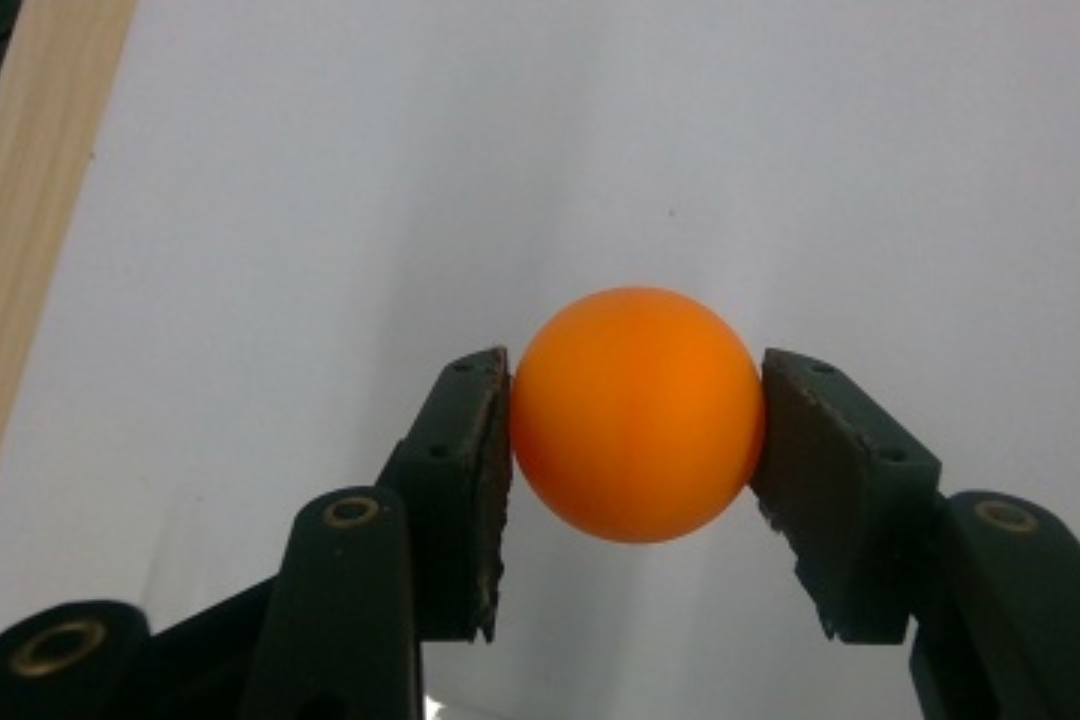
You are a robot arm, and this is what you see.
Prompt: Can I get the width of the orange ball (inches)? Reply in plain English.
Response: Close to 1.4 inches.

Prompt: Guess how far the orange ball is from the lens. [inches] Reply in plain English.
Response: Its depth is about 3.2 inches.

